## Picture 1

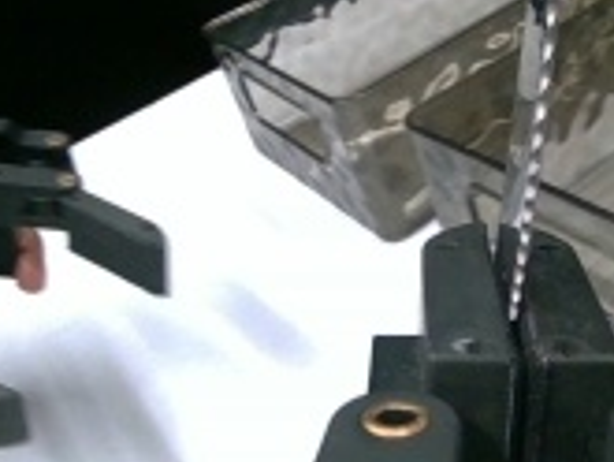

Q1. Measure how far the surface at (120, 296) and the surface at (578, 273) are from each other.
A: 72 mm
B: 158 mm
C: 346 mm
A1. C

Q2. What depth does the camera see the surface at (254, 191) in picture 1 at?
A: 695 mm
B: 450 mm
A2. B

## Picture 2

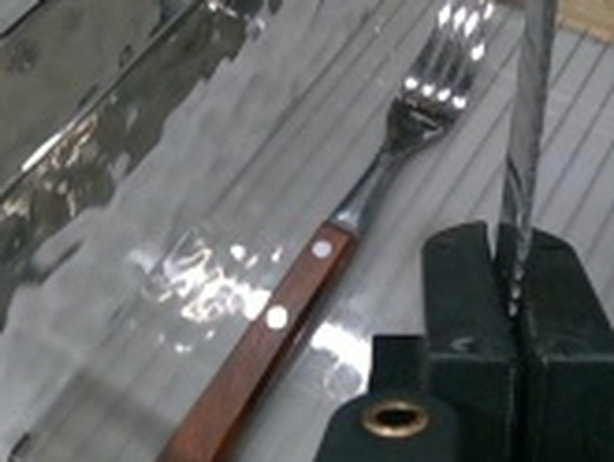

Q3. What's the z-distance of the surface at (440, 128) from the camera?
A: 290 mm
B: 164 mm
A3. A

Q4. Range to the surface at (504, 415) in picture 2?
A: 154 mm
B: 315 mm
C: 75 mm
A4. C

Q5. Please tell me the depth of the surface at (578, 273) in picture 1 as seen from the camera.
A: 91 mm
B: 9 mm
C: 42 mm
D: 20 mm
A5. A

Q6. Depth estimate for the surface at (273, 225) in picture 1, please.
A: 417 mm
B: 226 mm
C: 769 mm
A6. A

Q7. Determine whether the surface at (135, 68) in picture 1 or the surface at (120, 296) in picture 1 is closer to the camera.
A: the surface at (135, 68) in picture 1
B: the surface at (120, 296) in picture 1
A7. B

